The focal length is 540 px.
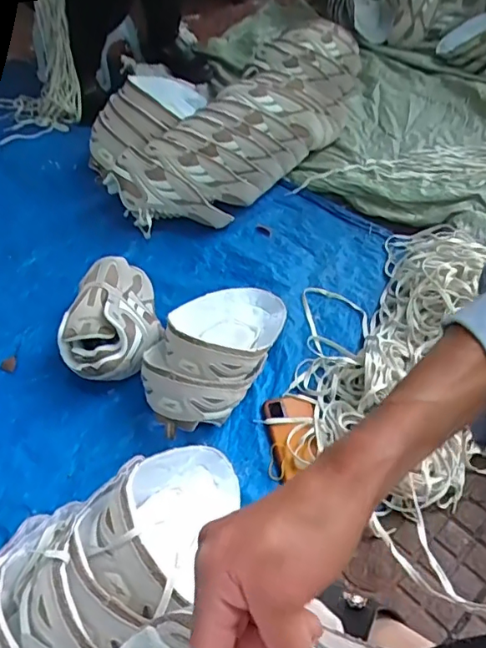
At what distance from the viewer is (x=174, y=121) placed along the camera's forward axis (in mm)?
1086

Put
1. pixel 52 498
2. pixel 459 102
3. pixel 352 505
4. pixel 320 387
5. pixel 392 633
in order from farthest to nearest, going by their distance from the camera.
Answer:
pixel 459 102 → pixel 320 387 → pixel 52 498 → pixel 392 633 → pixel 352 505

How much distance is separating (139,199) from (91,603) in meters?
0.767

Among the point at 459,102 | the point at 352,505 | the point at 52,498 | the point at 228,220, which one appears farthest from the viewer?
the point at 459,102

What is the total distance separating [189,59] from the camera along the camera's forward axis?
1.516 metres

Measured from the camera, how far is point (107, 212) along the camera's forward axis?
3.746ft

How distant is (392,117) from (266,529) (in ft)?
4.407

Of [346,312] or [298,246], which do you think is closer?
[346,312]

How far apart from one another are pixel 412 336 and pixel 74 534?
59.9cm

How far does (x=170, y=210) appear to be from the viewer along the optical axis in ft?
3.571

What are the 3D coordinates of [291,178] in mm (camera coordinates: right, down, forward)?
(108, -326, 1202)

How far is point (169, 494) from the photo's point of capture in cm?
67.3

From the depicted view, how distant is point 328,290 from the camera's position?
39.88 inches

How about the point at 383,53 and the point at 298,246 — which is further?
the point at 383,53

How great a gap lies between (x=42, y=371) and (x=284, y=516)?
2.464 ft

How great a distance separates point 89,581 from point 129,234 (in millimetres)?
730

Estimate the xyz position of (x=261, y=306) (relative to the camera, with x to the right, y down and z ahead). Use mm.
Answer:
(34, -32, 965)

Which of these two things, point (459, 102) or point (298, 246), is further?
point (459, 102)

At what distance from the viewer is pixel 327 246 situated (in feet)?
3.555

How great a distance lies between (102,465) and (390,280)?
1.986ft

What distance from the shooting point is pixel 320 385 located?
2.833ft

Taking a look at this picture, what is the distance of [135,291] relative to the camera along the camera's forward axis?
37.84 inches

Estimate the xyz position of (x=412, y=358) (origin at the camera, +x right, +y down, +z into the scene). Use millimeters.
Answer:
(270, 55, 855)
